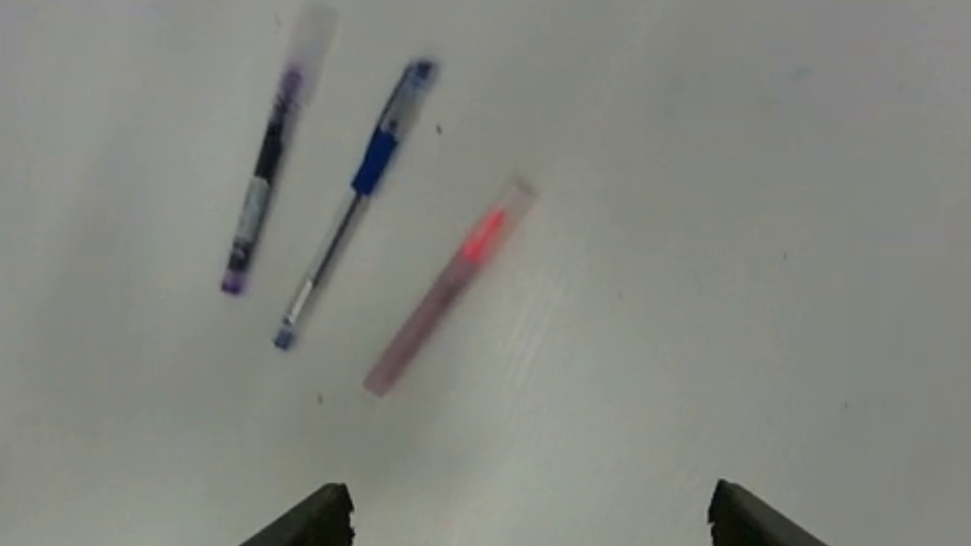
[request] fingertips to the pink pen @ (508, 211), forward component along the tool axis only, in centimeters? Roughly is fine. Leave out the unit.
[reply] 22
